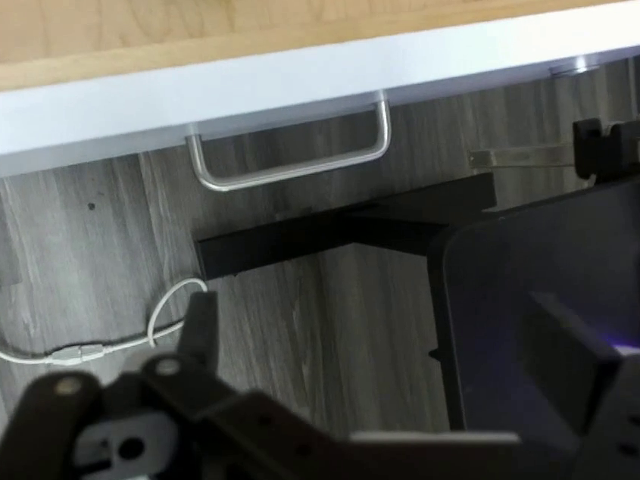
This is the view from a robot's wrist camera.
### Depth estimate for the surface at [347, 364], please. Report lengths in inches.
44.7

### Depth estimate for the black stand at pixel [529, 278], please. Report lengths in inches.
13.2

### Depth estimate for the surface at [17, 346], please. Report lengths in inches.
35.2

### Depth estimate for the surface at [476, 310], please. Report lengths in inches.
12.6

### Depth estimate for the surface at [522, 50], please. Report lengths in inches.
9.2

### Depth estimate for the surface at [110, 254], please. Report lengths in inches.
37.0

